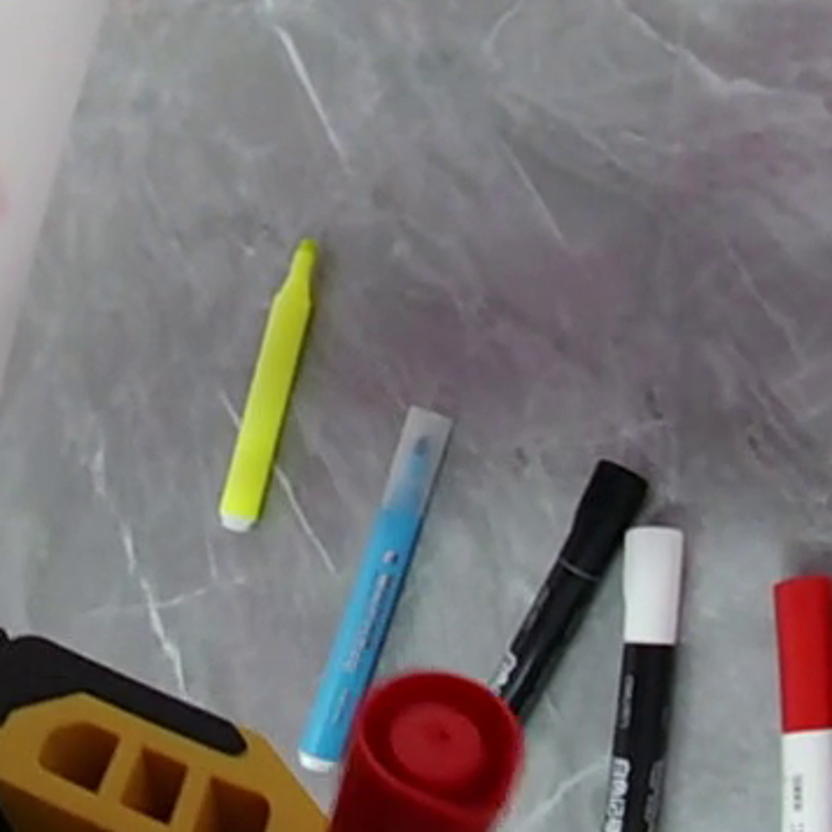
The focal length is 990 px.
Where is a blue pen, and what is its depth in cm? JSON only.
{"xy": [422, 436], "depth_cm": 33.4}
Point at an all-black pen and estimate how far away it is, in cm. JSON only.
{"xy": [616, 490], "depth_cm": 26.7}
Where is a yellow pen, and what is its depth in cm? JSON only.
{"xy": [287, 325], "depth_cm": 40.1}
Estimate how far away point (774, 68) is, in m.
0.25
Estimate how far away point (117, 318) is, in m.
0.54
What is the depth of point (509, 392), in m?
0.32
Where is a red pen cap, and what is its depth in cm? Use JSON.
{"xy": [434, 746], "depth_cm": 8.6}
